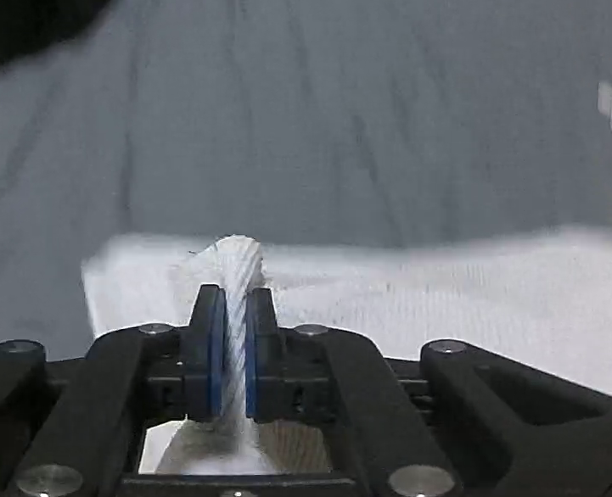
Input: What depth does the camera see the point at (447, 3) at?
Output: 42.5 cm from the camera.
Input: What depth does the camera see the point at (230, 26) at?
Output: 39.3 cm from the camera.
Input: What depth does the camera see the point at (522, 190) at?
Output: 31.3 cm from the camera.
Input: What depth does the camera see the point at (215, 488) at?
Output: 6.5 cm from the camera.
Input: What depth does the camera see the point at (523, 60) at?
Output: 38.5 cm from the camera.
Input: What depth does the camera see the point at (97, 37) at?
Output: 38.4 cm from the camera.
